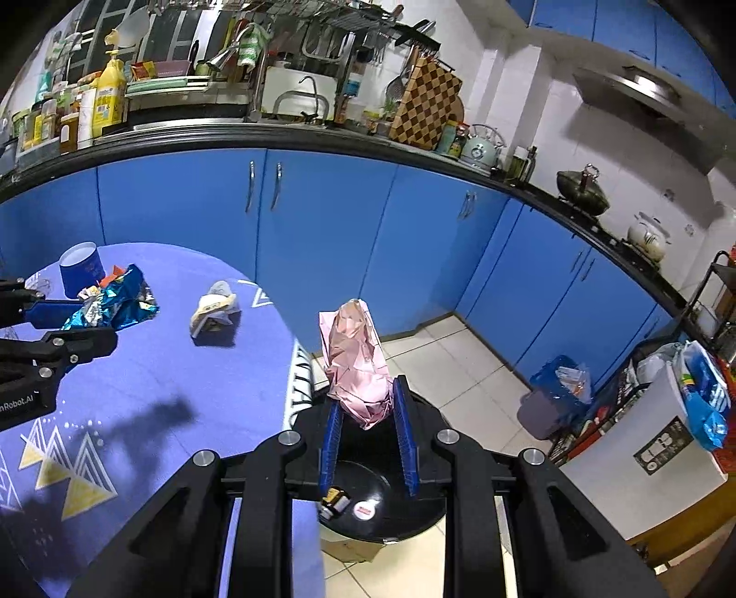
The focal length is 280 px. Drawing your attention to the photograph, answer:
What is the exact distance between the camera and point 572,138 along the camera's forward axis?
1.117m

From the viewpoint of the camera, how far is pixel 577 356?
984mm

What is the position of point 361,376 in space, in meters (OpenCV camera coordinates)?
(-0.002, 0.029, 0.126)

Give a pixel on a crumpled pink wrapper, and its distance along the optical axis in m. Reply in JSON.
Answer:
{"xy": [357, 364], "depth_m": 0.131}

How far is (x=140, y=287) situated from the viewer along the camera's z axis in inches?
5.31

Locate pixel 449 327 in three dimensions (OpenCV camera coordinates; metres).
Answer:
(0.440, 0.081, 1.477)

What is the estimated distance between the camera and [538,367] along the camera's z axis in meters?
1.162

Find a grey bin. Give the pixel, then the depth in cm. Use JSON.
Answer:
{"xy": [543, 410], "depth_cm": 94.7}

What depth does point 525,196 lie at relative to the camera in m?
1.066

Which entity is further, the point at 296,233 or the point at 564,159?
the point at 564,159

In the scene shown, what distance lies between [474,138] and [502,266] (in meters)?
0.704

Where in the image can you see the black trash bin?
(382,506)

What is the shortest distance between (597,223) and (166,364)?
1675 mm

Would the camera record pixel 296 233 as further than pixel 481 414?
No

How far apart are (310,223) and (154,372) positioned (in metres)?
0.558

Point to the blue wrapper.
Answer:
(115, 308)

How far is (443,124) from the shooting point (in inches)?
45.02

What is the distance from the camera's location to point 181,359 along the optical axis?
0.246m

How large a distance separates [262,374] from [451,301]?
4.241 ft

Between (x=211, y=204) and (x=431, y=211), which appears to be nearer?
(x=211, y=204)

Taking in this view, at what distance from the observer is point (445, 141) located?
129.9 cm
